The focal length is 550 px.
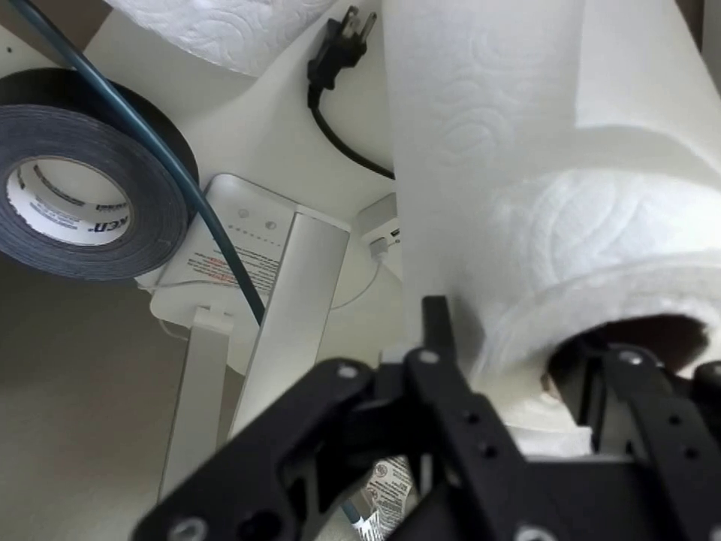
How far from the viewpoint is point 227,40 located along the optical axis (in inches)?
13.20

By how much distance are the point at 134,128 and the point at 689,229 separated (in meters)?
0.32

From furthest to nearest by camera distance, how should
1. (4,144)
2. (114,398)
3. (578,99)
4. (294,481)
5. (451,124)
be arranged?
(114,398) → (4,144) → (451,124) → (578,99) → (294,481)

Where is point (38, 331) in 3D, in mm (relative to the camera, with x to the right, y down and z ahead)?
(-530, 101, 947)

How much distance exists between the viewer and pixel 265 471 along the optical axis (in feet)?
0.30

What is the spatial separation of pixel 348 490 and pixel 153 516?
0.05 meters

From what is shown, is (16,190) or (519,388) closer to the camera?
(519,388)

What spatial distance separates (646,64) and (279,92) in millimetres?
293

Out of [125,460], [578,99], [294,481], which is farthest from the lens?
[125,460]

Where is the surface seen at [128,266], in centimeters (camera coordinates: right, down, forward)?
(-17.8, -0.3, 43.7)

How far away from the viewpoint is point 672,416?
0.09 meters

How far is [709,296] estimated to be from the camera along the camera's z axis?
0.13 m

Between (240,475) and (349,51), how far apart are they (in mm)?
326

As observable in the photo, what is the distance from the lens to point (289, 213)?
0.45m

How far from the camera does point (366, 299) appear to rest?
523 mm

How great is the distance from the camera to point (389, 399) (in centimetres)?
11.9

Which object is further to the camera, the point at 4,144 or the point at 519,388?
the point at 4,144

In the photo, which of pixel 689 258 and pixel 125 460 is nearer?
pixel 689 258

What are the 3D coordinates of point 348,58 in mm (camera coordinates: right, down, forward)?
(-8, -141, 367)

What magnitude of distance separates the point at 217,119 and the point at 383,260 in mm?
171

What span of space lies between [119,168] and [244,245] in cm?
12.0

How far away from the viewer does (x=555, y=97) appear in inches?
5.69

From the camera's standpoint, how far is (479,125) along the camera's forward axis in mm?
155
